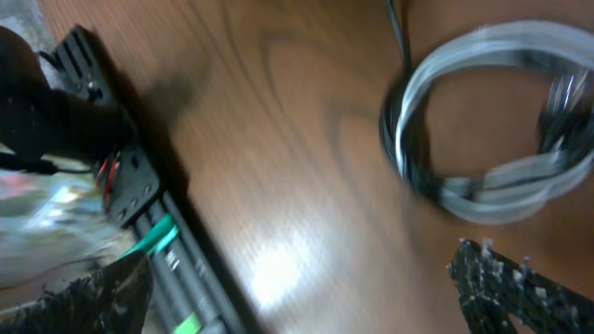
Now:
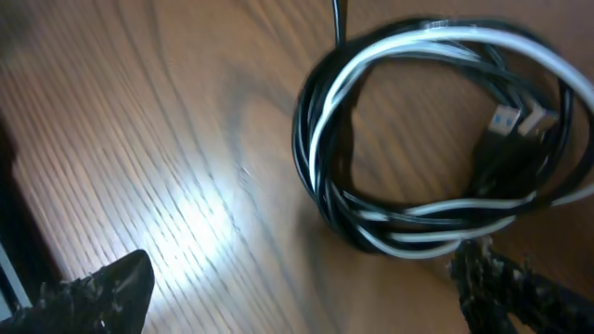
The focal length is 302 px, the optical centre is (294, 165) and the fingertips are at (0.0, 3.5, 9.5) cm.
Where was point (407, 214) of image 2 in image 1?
[488, 177]
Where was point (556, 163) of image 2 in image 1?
out of view
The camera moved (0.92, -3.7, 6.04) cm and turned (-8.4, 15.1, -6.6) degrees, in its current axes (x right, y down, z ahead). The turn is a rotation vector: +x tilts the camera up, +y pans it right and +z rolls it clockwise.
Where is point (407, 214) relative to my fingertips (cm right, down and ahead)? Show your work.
Match in image 1: (488, 177)
Lens distortion: small
Corrected for the turn = (488, 177) rotated by (8.4, -15.1, 6.6) degrees = (390, 149)
Shift in y = 149 - 214 = -65 px
Pixels from centre = 149 - 165 = -16 px
Depth = (focal length * move down - pixels from centre * move ahead) / shift = (302 * (-3.7) - (-16) * 6.04) / (-65) = (-1117.4 - (-96.64)) / (-65) = -1020.76 / (-65) = 15.7 cm
Right of the camera = (x - centre x) * depth / focal length = (407 - 294) * 15.7 / 302 = 5.9 cm
Down from the camera = (y - centre y) * depth / focal length = (214 - 165) * 15.7 / 302 = 2.5 cm
Offset = (right, down, depth) - fingertips = (5.9, 2.5, 15.7) - (0.0, 3.5, 9.5) = (5.9, -1.0, 6.2) cm
If I closed now, would that point be between the fingertips? no
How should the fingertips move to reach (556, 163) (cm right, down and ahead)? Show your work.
Match in image 1: out of view, so can't triangulate
Depth ~ 15.2 cm
Right of the camera ~ 13.4 cm
Down from the camera ~ -0.1 cm
Offset = (right, down, depth) - fingertips = (13.4, -0.1, 15.2) - (0.0, 3.5, 9.5) = (13.4, -3.6, 5.7) cm
If I closed now, would that point be between the fingertips? no
